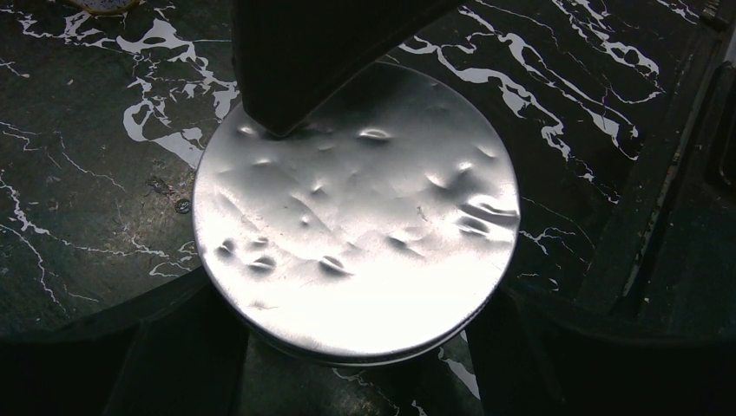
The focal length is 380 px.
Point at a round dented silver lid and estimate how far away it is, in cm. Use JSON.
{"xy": [356, 214], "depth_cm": 8.8}
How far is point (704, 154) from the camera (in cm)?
23.7
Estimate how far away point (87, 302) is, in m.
0.134
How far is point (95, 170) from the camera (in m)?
0.154
